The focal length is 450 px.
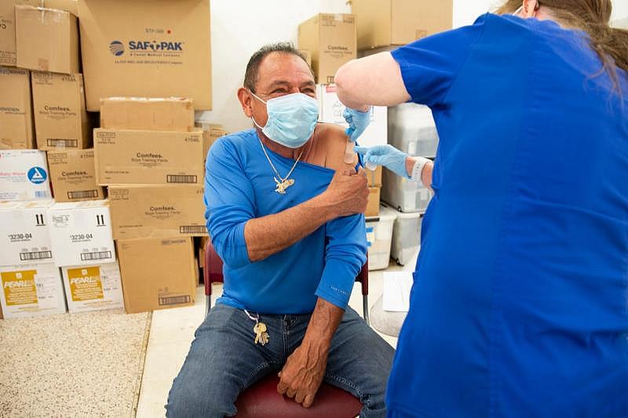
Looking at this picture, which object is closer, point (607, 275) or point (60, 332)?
point (607, 275)

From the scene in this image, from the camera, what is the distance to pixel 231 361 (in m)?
1.22

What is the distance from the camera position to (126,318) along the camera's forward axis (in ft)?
8.50

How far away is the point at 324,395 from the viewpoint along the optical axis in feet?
4.00

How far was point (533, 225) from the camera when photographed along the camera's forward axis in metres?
0.73

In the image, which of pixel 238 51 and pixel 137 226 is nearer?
pixel 137 226

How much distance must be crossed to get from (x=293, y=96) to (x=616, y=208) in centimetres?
95

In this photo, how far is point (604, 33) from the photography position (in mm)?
776

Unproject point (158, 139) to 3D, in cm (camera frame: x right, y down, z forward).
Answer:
(-83, -37, 242)

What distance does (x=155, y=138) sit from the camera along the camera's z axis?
2418 millimetres

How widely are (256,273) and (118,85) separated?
170cm

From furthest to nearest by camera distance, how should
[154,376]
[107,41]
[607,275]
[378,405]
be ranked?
[107,41] > [154,376] > [378,405] > [607,275]

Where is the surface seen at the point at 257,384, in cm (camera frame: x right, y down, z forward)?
(-15, 48, 125)

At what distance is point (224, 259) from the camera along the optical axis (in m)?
1.30

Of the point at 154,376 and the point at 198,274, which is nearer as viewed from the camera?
the point at 154,376

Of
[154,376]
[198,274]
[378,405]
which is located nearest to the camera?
[378,405]

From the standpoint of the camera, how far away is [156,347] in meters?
2.31

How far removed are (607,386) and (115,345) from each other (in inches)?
87.4

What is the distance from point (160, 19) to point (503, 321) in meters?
2.42

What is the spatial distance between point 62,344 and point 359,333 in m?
1.76

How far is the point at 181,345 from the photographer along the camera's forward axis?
92.0 inches

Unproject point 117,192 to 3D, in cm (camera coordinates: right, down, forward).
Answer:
(-105, -9, 242)

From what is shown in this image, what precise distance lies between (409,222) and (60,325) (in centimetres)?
227
